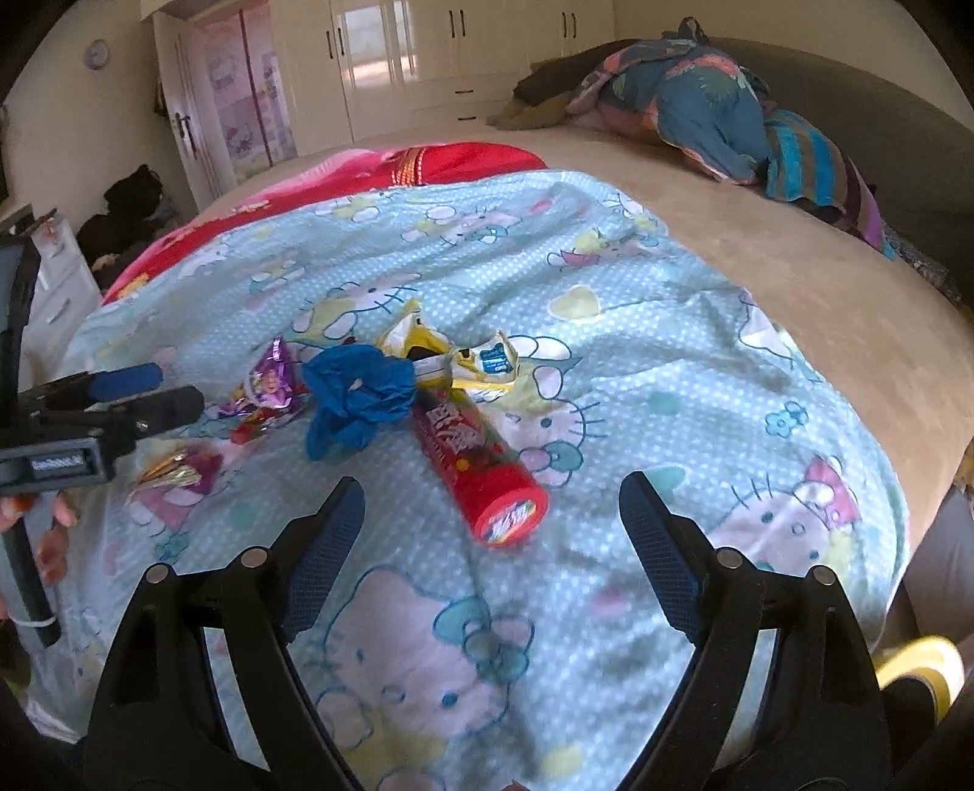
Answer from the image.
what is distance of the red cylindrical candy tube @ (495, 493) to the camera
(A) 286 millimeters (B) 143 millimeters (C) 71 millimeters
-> (B) 143 millimeters
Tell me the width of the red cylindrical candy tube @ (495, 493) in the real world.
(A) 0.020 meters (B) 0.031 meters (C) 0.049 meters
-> (B) 0.031 meters
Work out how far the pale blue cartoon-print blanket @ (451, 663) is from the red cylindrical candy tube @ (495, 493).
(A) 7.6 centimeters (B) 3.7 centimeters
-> (A) 7.6 centimeters
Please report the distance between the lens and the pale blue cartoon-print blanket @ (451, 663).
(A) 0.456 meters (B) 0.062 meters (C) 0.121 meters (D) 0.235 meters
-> (C) 0.121 meters
